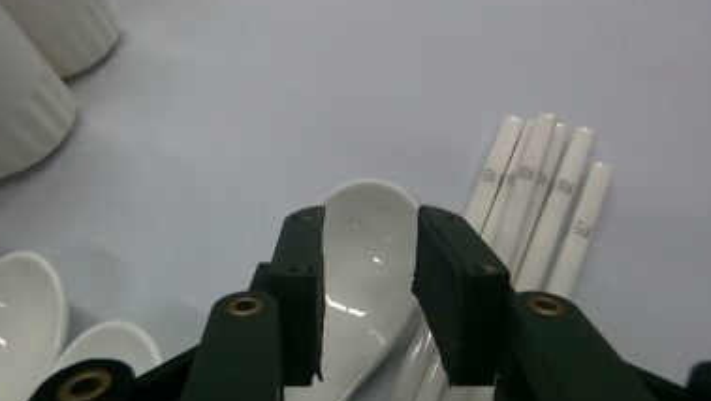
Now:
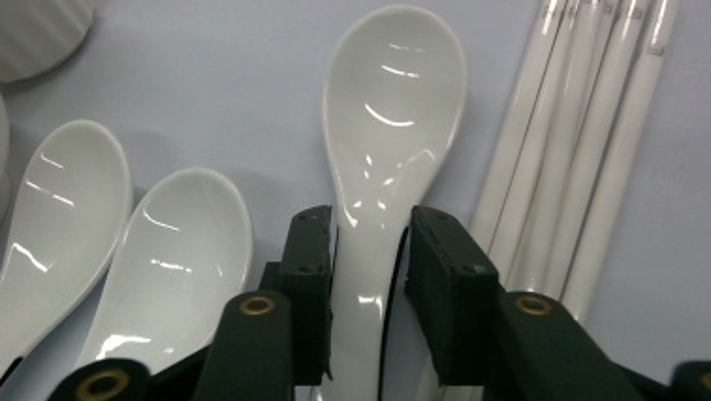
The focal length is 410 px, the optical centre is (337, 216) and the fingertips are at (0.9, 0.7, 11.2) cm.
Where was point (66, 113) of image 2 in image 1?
[30, 219]
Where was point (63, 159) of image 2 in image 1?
out of view
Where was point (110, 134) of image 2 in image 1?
[51, 269]
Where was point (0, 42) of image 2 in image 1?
out of view
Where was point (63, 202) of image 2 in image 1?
out of view
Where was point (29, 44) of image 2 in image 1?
[2, 151]
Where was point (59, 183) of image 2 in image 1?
out of view
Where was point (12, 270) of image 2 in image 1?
out of view
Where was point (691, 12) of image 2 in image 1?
[621, 186]
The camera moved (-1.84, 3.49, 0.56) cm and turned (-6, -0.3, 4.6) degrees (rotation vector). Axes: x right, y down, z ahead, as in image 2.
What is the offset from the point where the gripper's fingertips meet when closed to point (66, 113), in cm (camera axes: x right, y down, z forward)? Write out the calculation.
Same point in image 1: (30, 219)
Lens distortion: small
Corrected for the turn = (30, 219) rotated by (6, 0.3, -4.6) degrees = (32, 201)
Parallax in y = 201 - 113 = 88 px
Pixels from centre = 201 - 216 = -15 px
Depth = (focal length * move down - pixels from centre * move ahead) / parallax = (410 * 3.49 - (-15) * 0.56) / 88 = (1430.9 - (-8.4)) / 88 = 1439.3 / 88 = 16.4 cm
Right of the camera = (x - centre x) * depth / focal length = (66 - 337) * 16.4 / 410 = -10.8 cm
Down from the camera = (y - centre y) * depth / focal length = (113 - 216) * 16.4 / 410 = -4.1 cm
From the fingertips = (right, down, depth) - fingertips = (-10.8, -4.1, 16.4) - (0.9, 0.7, 11.2) = (-11.7, -4.8, 5.2) cm
Between the fingers? no
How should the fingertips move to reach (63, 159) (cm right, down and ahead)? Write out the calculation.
Same point in image 1: out of view, so can't triangulate
Depth ~ 12.6 cm
Right of the camera = (x - centre x) * depth / focal length = (63 - 337) * 12.6 / 410 = -8.4 cm
Down from the camera = (y - centre y) * depth / focal length = (159 - 216) * 12.6 / 410 = -1.8 cm
From the fingertips = (right, down, depth) - fingertips = (-8.4, -1.8, 12.6) - (0.9, 0.7, 11.2) = (-9.3, -2.5, 1.4) cm
Between the fingers? no
